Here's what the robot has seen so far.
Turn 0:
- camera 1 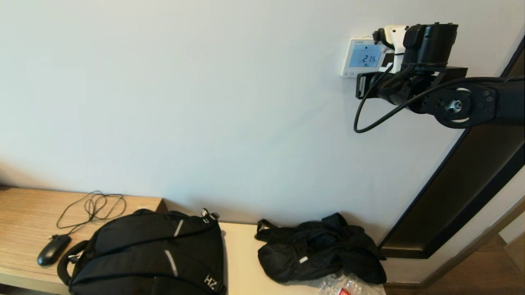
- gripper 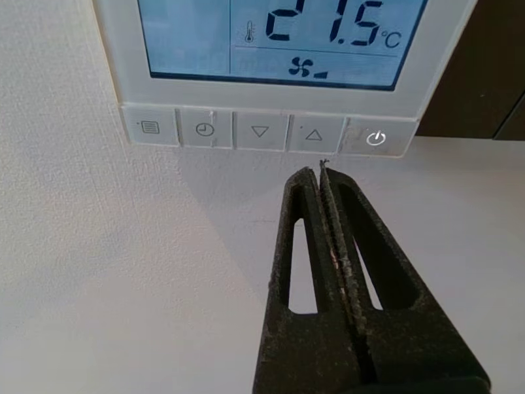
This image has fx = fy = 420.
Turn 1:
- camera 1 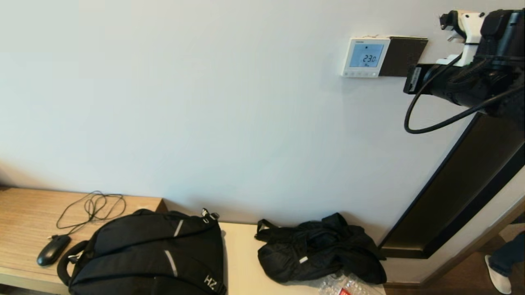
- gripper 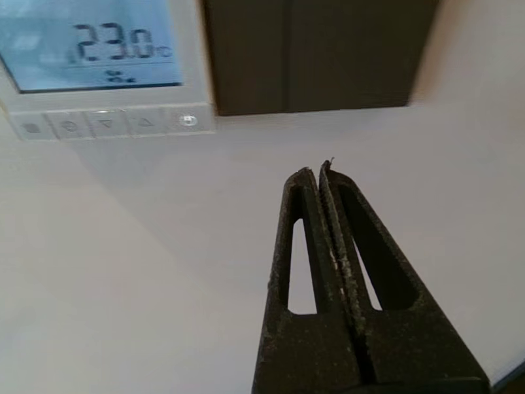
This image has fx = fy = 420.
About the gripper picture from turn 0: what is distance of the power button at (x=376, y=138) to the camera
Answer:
The estimated depth of the power button at (x=376, y=138) from the camera is 12.4 cm.
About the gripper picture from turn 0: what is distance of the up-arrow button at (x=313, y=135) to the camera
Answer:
Relative to the camera, the up-arrow button at (x=313, y=135) sits at a depth of 12.4 cm.
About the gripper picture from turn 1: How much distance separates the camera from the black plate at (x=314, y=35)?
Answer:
The depth of the black plate at (x=314, y=35) is 15.7 cm.
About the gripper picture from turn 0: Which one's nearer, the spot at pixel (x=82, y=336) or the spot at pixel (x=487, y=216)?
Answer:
Looking at the spot at pixel (x=82, y=336) and the spot at pixel (x=487, y=216), what sits nearer the lens is the spot at pixel (x=487, y=216).
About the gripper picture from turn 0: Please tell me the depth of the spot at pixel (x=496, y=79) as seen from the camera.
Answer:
The spot at pixel (x=496, y=79) sits 11.6 cm from the camera.
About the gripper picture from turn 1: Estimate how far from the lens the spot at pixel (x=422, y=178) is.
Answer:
The spot at pixel (x=422, y=178) lies at roughly 23.8 cm from the camera.
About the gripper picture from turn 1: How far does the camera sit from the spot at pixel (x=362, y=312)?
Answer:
The distance between the lens and the spot at pixel (x=362, y=312) is 8.3 cm.
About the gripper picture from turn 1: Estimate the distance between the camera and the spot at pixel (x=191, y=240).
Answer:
In camera coordinates, the spot at pixel (x=191, y=240) has a depth of 27.9 cm.
